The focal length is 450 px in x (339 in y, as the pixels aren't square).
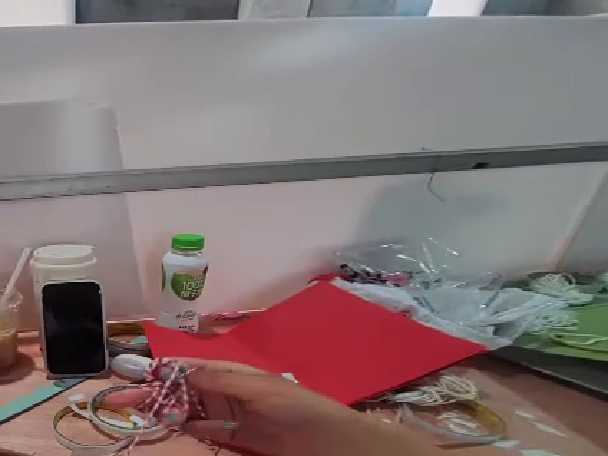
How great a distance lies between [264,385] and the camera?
302mm

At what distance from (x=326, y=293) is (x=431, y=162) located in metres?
0.278

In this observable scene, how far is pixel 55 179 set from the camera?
52.2 centimetres

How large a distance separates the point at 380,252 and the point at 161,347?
15.96 inches

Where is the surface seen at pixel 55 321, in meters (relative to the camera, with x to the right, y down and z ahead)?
(-0.514, 0.268, 0.968)

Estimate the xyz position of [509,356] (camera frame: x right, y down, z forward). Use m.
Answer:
(0.230, 0.216, 0.745)

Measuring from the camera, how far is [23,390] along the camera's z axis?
0.421 meters

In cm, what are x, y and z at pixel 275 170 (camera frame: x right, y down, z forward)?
(-3.6, -10.2, 70.6)

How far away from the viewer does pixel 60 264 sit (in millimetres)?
495

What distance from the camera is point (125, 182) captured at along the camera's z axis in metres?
0.562

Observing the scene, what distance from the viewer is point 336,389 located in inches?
22.61

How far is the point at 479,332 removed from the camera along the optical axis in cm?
72.1

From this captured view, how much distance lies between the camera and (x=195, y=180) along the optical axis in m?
0.614

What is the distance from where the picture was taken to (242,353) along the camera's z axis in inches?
24.59

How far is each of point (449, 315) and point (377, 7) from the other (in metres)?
1.926
